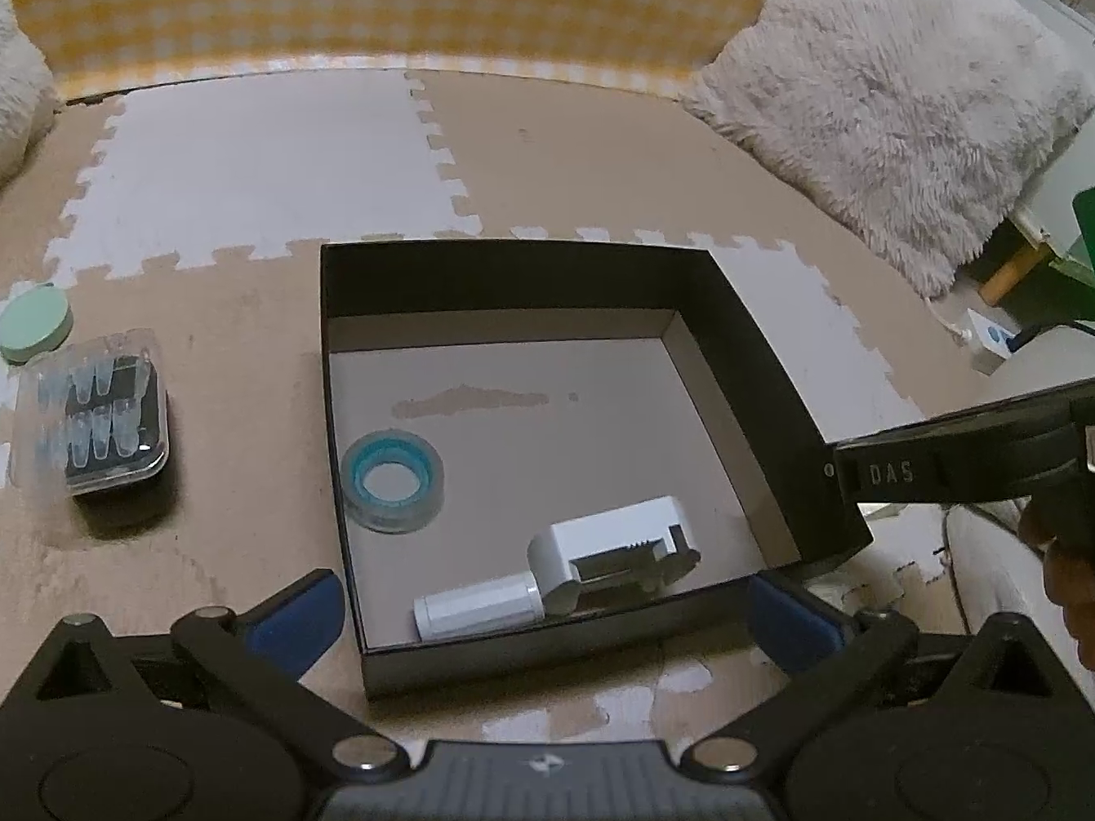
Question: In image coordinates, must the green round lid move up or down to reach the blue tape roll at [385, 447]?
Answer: Down

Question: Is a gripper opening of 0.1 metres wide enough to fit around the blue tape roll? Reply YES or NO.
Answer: YES

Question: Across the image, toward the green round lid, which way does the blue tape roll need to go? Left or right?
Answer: Left

